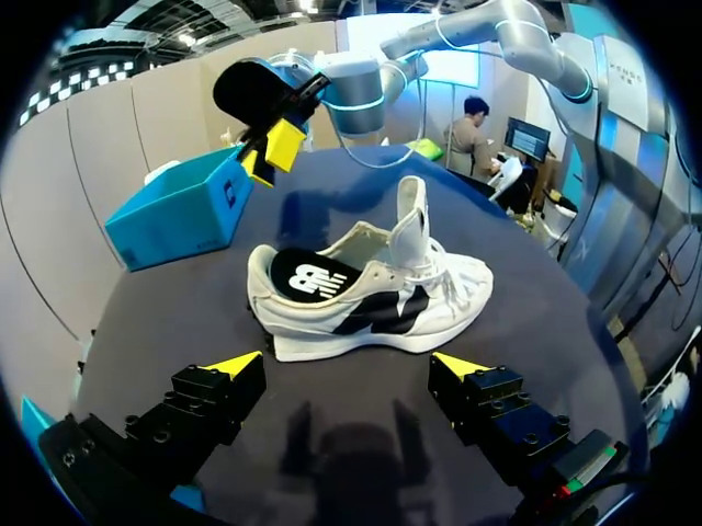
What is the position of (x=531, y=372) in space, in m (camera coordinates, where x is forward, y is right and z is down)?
(0.198, 0.225, 0.128)

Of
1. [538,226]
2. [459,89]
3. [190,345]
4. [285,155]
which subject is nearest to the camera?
[285,155]

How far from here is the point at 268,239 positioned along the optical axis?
0.421 m

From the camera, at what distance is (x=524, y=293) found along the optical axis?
0.291 m

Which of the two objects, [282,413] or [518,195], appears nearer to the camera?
[282,413]

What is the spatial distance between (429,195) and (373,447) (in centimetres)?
54.0

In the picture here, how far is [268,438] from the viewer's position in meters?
0.173

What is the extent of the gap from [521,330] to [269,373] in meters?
0.326

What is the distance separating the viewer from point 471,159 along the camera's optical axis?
155.1 centimetres

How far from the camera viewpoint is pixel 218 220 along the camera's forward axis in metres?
0.371

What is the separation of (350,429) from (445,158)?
2109 millimetres

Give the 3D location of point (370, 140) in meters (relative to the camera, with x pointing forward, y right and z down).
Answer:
(1.971, 0.204, -1.218)

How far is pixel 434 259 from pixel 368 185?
426mm

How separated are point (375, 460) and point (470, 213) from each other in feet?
1.666

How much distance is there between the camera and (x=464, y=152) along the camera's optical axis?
5.120 feet

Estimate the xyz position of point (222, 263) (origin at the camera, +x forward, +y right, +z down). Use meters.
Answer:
(0.376, -0.229, -0.009)

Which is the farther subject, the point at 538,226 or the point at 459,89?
the point at 538,226

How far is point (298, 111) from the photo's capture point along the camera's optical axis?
0.602 ft

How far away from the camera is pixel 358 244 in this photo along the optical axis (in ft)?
0.764

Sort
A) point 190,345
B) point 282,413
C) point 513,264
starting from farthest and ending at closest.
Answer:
1. point 513,264
2. point 190,345
3. point 282,413

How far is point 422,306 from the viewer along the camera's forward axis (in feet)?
0.728

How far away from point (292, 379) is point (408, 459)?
0.147 m

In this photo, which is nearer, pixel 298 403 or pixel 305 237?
pixel 298 403
